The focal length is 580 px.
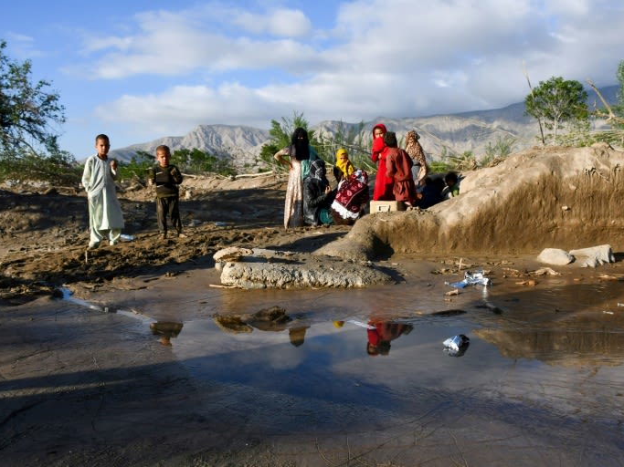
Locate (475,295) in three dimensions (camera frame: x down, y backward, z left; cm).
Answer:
(58, -539, -150)

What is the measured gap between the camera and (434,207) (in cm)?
741

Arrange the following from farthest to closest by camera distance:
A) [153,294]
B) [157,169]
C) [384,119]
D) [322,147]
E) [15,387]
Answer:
1. [384,119]
2. [322,147]
3. [157,169]
4. [153,294]
5. [15,387]

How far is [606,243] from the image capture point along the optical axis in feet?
22.9

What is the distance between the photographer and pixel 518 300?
5172mm

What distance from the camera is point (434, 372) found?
3.42 metres

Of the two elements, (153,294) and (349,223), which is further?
(349,223)

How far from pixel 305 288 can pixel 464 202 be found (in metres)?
2.53

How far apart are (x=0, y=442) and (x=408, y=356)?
233cm

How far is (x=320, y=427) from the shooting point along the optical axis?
266 cm

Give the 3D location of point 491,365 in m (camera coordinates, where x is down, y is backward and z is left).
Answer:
(0.80, -3.55, -1.09)

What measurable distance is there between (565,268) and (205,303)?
12.8ft

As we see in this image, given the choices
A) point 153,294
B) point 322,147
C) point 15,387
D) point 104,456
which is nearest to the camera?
point 104,456

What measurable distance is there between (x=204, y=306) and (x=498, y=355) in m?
2.59

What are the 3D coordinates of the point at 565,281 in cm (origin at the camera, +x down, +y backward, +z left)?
(48, -590, -255)

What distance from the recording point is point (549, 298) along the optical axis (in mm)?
5204

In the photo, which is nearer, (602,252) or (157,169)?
(602,252)

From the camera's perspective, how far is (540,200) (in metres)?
6.89

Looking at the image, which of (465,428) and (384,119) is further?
(384,119)

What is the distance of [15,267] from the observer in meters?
6.89

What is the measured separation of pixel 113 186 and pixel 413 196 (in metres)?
4.19

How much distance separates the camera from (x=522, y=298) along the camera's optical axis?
5228 millimetres

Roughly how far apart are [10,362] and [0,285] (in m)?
2.40
